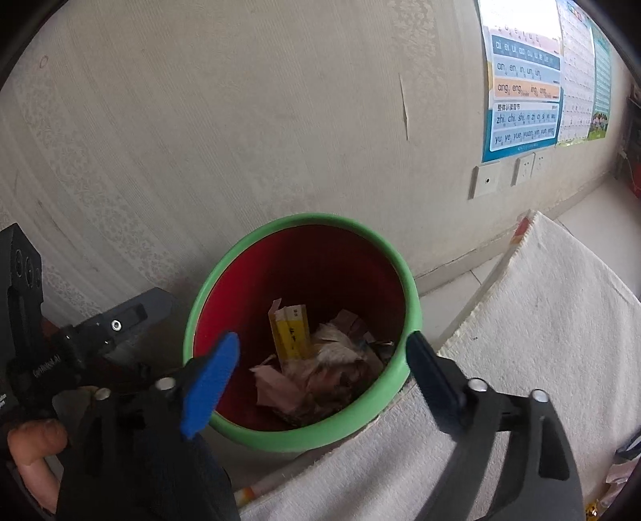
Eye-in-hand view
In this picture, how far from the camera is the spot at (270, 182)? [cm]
33.4 cm.
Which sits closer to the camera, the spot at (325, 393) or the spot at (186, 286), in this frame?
The spot at (325, 393).
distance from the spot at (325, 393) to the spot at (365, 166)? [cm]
32.8 cm.
